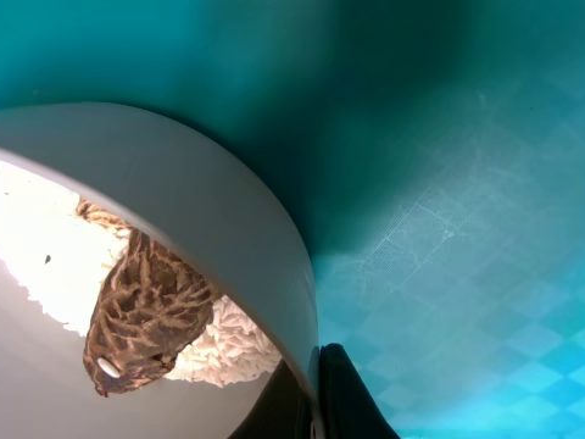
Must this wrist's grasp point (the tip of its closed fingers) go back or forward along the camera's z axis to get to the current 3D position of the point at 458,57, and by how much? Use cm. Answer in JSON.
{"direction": "back", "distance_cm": 2.0}

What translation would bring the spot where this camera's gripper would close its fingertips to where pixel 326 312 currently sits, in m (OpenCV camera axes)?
(0.006, -0.005, 0.029)

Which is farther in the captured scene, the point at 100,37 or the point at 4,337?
the point at 4,337

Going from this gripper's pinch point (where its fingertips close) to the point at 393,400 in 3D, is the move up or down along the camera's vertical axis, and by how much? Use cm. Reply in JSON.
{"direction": "down", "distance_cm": 3.2}

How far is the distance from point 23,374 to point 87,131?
0.100 meters

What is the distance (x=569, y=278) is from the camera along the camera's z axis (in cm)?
9.7

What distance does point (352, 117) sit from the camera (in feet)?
0.285

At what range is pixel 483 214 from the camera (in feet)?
0.303

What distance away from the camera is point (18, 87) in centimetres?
10.3

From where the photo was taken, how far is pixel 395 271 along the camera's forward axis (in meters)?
0.108

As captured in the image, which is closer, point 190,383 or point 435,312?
point 435,312

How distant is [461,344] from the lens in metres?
0.119

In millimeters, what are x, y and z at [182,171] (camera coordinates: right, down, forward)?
(-21, -9, 76)

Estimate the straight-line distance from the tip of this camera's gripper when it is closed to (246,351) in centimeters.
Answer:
3.3

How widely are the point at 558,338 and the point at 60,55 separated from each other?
0.494ft

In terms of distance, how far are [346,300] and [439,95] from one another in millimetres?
65

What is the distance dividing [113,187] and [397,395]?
12.3cm

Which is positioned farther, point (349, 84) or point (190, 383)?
point (190, 383)

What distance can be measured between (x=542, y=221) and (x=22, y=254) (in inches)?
5.62

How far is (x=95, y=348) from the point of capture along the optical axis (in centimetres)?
9.8

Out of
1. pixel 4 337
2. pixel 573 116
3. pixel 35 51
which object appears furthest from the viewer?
pixel 4 337

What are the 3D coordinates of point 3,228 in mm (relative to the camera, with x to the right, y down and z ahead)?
(-81, 3, 116)

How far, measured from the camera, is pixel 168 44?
3.45 inches

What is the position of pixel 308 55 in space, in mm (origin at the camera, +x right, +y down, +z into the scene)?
(4, -34, 82)

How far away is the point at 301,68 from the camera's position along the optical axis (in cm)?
8.4

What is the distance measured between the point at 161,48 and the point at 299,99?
32 mm

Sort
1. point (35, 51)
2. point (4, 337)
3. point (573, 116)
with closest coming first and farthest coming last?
point (573, 116) → point (35, 51) → point (4, 337)
